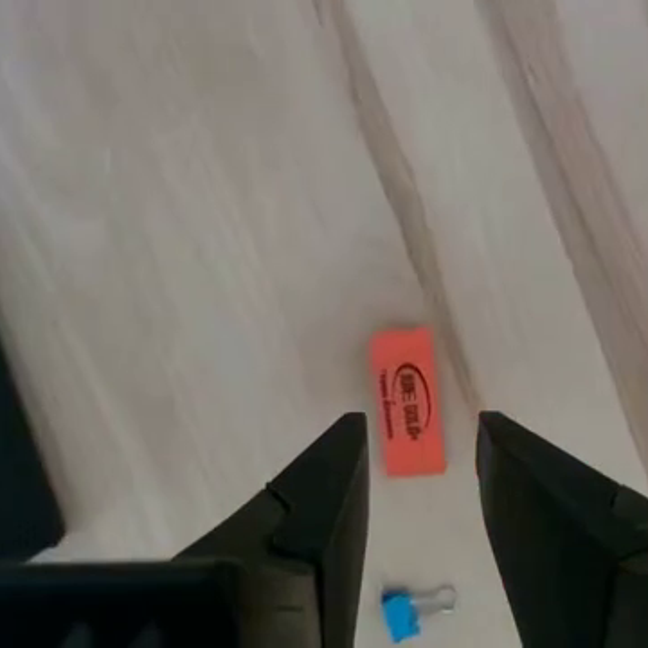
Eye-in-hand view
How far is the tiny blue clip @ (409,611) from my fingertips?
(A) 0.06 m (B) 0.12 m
(B) 0.12 m
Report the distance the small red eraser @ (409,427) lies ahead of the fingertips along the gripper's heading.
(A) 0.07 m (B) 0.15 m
(A) 0.07 m
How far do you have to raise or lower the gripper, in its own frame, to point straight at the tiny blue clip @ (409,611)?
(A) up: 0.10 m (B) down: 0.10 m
(B) down: 0.10 m
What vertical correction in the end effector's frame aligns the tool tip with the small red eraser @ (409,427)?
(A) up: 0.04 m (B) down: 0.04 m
(B) down: 0.04 m
